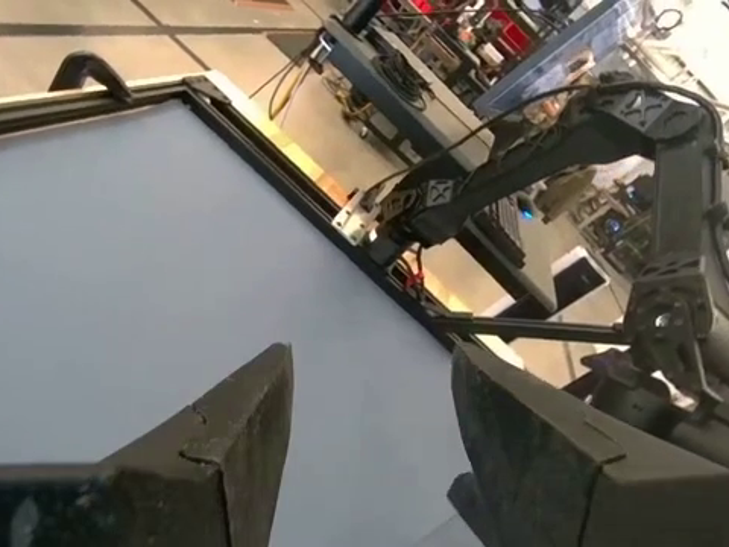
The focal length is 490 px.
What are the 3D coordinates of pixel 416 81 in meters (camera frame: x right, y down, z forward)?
(0.114, -0.423, 1.096)

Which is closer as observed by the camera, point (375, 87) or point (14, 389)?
point (14, 389)

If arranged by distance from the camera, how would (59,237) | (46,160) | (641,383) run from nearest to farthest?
(641,383), (59,237), (46,160)

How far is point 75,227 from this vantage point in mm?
422

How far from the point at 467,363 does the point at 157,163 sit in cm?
55.3

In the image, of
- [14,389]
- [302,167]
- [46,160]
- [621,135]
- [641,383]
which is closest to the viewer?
[14,389]

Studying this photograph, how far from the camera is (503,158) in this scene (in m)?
0.615

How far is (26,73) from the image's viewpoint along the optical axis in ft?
6.044

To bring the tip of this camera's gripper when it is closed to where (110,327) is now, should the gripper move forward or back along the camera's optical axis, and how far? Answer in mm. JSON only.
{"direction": "forward", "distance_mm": 274}

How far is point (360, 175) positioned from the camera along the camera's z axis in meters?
3.411

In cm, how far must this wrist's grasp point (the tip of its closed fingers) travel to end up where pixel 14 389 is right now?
30.9

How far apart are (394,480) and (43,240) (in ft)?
1.297

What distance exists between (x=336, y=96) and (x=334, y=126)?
26.20 inches

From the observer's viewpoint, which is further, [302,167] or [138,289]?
[302,167]

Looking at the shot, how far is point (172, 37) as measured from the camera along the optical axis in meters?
2.907

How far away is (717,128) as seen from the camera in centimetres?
41.9

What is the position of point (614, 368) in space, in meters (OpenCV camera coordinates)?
(0.180, 0.069, 0.368)

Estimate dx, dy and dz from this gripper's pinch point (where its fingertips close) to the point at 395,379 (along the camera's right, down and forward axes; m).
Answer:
(0.036, 0.111, 0.506)

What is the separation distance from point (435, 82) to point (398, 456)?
1.038 metres

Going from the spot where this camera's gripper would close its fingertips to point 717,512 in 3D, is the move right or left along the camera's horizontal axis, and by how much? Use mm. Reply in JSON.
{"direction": "right", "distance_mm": 29}

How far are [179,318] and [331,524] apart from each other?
224mm

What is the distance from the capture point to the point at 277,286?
56.9cm

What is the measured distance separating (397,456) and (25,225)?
0.418 metres

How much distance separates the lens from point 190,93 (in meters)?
0.695

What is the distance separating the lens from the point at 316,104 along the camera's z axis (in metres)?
3.737

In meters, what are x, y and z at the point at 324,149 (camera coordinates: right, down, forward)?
(-0.272, -0.824, 3.276)

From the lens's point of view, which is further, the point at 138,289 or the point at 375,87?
the point at 375,87
